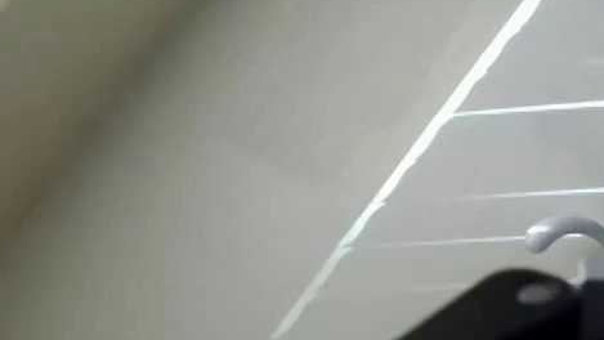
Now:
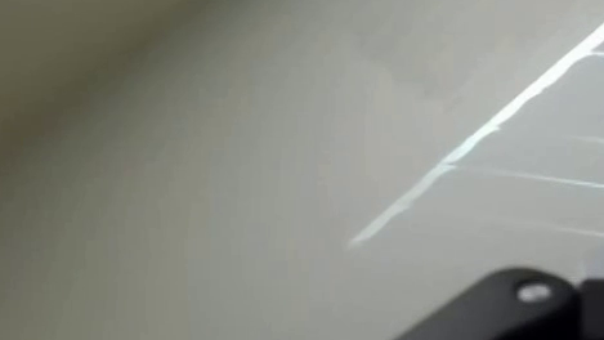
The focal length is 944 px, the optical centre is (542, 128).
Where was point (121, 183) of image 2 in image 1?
[56, 321]
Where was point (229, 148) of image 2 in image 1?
[146, 269]
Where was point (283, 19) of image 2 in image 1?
[168, 137]
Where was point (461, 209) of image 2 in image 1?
[365, 285]
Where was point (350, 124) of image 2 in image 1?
[250, 225]
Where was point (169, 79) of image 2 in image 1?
[76, 214]
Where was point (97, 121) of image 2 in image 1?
[20, 267]
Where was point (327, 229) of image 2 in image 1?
[250, 327]
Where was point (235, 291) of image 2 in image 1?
out of view
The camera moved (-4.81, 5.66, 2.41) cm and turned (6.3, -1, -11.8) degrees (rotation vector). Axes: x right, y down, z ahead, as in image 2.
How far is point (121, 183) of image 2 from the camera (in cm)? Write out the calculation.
Match in image 1: (56, 321)
Lens distortion: small
With the camera's turn undone = (56, 321) rotated by (-6.3, 1, 11.8) degrees = (26, 324)
Parallax in y = 324 - 183 = 141 px
Pixels from centre = 324 - 128 = 196 px
Depth = (focal length * move down - pixels from centre * move ahead) / parallax = (944 * 5.66 - 196 * 2.41) / 141 = (5343.04 - 472.36) / 141 = 4870.68 / 141 = 34.5 cm
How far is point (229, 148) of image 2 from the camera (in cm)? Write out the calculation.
Match in image 1: (146, 269)
Lens distortion: small
With the camera's turn undone = (146, 269) rotated by (-6.3, 1, 11.8) degrees = (127, 291)
Parallax in y = 291 - 148 = 143 px
Pixels from centre = 291 - 128 = 163 px
Depth = (focal length * move down - pixels from centre * move ahead) / parallax = (944 * 5.66 - 163 * 2.41) / 143 = (5343.04 - 392.83) / 143 = 4950.21 / 143 = 34.6 cm
